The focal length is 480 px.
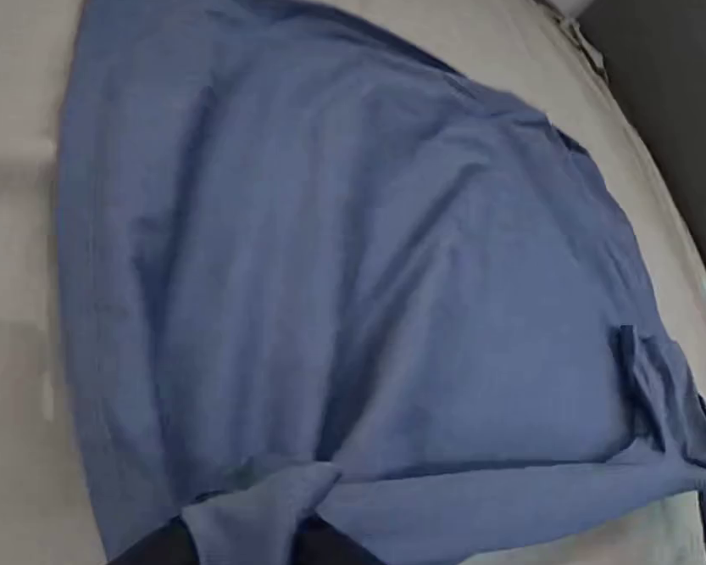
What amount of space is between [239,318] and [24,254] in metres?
0.10

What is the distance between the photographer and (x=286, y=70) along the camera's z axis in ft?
1.12

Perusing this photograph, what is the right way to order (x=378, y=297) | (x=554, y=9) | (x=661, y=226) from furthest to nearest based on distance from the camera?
(x=554, y=9) > (x=661, y=226) > (x=378, y=297)

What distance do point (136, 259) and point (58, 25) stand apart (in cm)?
18.7

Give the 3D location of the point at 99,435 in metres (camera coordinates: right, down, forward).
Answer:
(-0.094, 0.059, 0.158)

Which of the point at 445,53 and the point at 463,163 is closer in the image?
the point at 463,163

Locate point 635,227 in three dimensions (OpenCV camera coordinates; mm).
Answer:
(456, -86, 698)

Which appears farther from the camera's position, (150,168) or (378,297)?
(378,297)

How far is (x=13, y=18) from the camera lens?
22.5 cm

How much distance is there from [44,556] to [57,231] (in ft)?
0.45

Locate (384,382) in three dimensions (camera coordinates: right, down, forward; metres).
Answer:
(0.016, 0.049, 0.235)

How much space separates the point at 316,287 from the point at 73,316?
0.390 feet

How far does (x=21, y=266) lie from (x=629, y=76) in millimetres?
1445

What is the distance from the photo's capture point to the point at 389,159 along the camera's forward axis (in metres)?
0.34

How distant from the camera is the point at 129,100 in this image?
23.7cm

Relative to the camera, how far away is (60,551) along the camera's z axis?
138 millimetres

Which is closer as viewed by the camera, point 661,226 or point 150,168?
point 150,168

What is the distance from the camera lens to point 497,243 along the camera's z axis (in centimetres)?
35.3

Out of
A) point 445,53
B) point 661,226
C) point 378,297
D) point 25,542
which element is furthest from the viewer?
point 661,226

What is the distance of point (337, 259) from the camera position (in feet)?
0.86

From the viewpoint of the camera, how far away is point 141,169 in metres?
0.22

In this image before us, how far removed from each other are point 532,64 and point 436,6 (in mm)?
239

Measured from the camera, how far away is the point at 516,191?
41.3cm
